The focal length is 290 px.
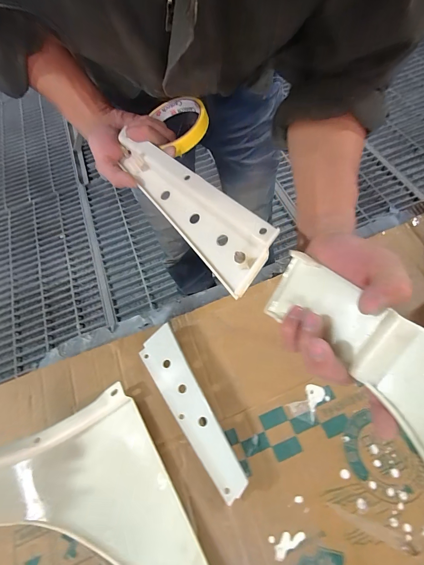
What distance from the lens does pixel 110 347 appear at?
478 millimetres

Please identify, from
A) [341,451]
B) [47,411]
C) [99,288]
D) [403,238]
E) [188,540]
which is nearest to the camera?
[188,540]

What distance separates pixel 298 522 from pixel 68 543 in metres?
0.293

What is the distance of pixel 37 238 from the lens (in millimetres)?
1389

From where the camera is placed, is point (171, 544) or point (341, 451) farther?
point (341, 451)

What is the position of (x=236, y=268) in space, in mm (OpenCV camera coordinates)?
(23, -13, 278)

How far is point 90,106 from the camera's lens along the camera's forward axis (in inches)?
14.41

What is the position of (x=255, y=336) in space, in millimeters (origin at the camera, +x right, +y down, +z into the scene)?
(73, 90, 481)

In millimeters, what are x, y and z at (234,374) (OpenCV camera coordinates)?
(36, 145, 458)

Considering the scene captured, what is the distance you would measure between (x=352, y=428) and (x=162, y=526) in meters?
0.284

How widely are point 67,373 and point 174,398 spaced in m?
0.186

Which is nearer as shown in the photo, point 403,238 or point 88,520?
point 88,520

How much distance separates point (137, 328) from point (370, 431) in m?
0.387

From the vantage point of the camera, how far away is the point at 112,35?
25.1 cm

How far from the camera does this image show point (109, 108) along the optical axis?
0.375m

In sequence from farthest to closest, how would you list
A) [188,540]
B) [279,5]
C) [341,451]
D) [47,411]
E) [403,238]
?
[403,238] > [47,411] > [341,451] > [188,540] > [279,5]

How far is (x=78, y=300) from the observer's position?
1240mm

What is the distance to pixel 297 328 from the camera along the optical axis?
0.762 ft

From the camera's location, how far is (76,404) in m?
0.441

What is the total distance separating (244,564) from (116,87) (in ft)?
2.188

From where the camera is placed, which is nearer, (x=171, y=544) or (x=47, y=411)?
(x=171, y=544)

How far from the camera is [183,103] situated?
1.202 feet

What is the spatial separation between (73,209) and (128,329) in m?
1.216
